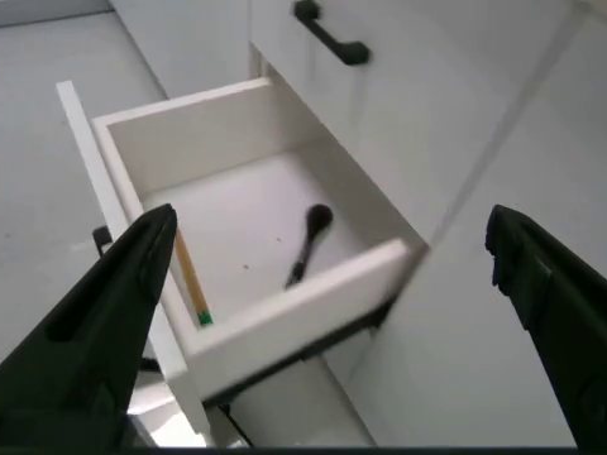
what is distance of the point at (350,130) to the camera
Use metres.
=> 0.417m
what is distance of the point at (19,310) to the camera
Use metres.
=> 0.823m
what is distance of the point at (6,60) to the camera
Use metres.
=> 1.295m
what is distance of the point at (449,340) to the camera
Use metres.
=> 0.384m
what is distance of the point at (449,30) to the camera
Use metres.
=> 0.272m
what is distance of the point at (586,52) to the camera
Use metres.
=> 0.203m
